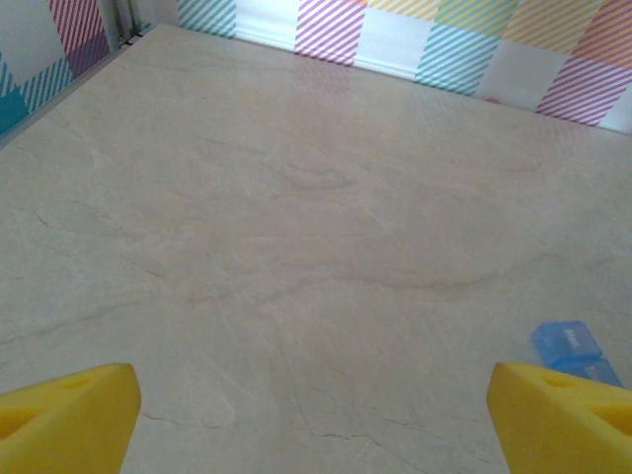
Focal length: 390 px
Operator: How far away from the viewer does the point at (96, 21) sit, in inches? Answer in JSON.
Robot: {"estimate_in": 21.0}
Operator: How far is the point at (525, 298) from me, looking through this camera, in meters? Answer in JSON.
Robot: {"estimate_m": 0.326}
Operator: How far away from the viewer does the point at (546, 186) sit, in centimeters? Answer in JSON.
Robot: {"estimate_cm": 43.1}
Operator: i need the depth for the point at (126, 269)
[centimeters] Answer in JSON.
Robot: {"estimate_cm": 29.3}
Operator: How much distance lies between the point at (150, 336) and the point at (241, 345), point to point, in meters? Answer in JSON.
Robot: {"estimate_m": 0.062}
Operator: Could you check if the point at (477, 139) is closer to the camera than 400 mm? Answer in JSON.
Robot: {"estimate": false}
